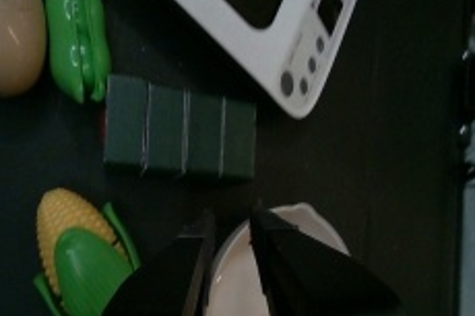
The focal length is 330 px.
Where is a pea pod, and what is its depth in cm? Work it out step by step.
Pixel: (79, 54)
Edge pixels: (46, 6), (99, 1)
Size in pixels = √((99 − 46)² + (6 − 1)²) = 53 px
Real size ≈ 2.8 cm
Distance from the camera = focal length × real size / size in pixels = 330 × 2.8 / 53 = 17.4 cm
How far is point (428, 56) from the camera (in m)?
0.316
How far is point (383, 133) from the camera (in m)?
0.286
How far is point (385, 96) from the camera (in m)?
0.290
